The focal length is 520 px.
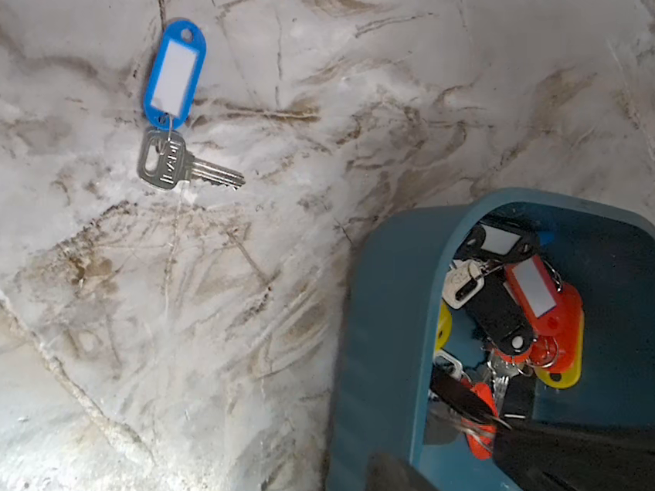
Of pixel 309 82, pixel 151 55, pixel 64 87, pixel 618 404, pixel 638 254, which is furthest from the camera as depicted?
pixel 618 404

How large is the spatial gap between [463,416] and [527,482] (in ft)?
0.231

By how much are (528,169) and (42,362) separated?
295mm

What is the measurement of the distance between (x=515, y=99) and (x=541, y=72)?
26 millimetres

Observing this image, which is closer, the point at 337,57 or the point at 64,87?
the point at 64,87

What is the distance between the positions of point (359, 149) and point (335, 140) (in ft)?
0.051

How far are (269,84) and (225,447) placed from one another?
163mm

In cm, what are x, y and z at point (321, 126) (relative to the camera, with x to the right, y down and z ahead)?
(-0.4, -5.6, 26.9)

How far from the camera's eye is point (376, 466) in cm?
10.3

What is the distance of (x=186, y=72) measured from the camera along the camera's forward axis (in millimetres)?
219

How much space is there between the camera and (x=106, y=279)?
20.9cm

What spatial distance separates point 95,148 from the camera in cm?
20.1

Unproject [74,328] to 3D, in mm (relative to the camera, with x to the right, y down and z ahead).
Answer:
(-105, 34, 203)

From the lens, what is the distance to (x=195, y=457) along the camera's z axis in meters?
0.243

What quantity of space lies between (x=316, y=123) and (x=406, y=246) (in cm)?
7.0

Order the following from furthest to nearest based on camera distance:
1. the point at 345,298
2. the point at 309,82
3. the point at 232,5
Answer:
the point at 345,298, the point at 309,82, the point at 232,5

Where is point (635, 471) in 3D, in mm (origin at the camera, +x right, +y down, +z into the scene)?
(97, 69, 224)

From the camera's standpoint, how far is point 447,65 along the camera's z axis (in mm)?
315

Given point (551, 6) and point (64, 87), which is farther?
point (551, 6)

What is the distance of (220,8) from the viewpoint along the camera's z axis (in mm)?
229

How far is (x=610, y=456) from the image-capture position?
23.0 centimetres

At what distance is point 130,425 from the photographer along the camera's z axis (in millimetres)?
223

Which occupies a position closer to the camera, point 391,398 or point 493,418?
point 391,398
